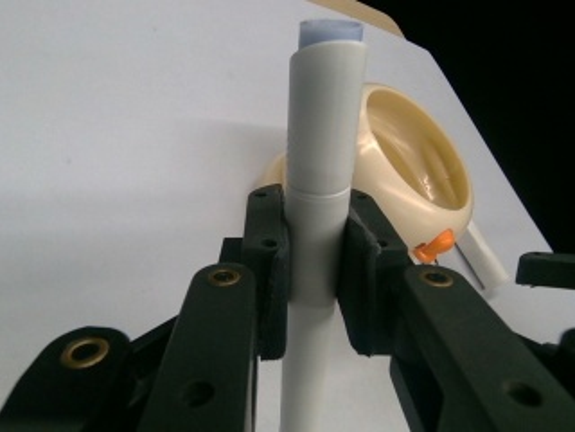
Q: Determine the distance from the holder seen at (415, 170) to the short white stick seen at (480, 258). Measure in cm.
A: 15.7 centimeters
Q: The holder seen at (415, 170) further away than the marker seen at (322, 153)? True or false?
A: true
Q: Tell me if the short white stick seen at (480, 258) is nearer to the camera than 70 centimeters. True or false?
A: true
